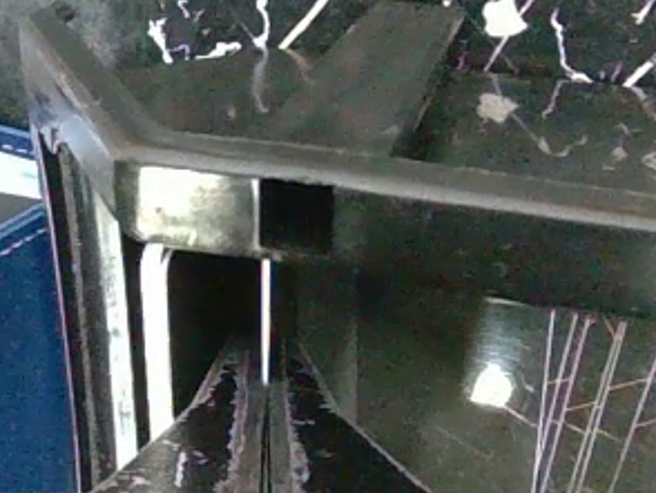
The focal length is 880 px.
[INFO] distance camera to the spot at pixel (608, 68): 0.142 m
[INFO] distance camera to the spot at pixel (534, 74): 0.144 m
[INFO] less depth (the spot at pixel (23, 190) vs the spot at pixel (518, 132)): the spot at pixel (518, 132)
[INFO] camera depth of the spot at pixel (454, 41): 0.129 m
